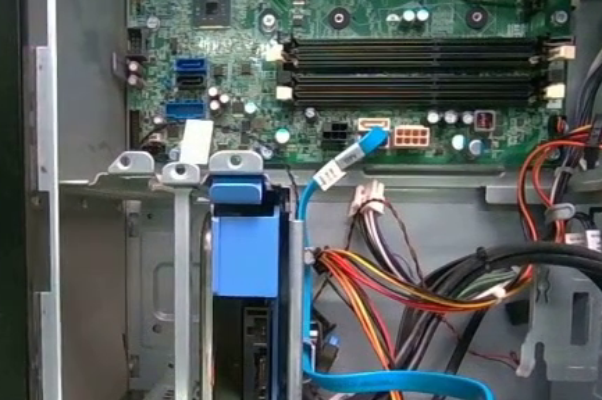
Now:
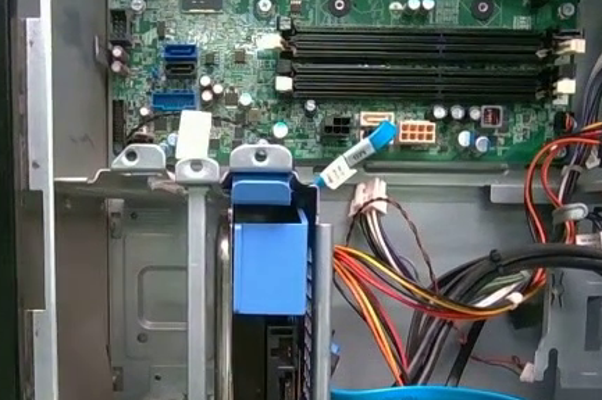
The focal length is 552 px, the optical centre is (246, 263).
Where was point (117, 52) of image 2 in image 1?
[133, 66]
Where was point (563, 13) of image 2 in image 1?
[556, 20]
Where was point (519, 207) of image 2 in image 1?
[514, 207]
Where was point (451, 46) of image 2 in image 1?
[445, 54]
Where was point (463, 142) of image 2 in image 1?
[457, 145]
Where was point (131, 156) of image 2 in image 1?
[125, 161]
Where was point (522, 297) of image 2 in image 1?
[505, 292]
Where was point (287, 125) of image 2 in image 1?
[289, 131]
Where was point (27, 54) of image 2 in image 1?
[36, 77]
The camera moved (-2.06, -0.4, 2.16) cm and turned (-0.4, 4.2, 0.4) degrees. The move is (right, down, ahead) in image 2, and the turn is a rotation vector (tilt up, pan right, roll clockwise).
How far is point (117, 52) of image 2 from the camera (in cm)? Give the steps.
In image 1: (133, 66)
Lens distortion: small
Without the rotation = (133, 66) rotated by (0.4, -4.2, -0.4) degrees = (88, 59)
Shift in x = 88 - 117 = -29 px
Pixels from centre = 88 - 246 = -158 px
Depth = (focal length * move right - pixels from centre * move ahead) / shift = (552 * (-2.06) - (-158) * 2.16) / (-29) = (-1137.12 - (-341.28)) / (-29) = -795.84 / (-29) = 27.4 cm
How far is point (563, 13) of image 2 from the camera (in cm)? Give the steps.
In image 1: (556, 20)
Lens distortion: small
Without the rotation = (556, 20) rotated by (0.4, -4.2, -0.4) degrees = (504, 23)
Shift in x = 504 - 563 = -59 px
Pixels from centre = 504 - 246 = 258 px
Depth = (focal length * move right - pixels from centre * move ahead) / shift = (552 * (-2.06) - 258 * 2.16) / (-59) = (-1137.12 - 557.28) / (-59) = -1694.4 / (-59) = 28.7 cm
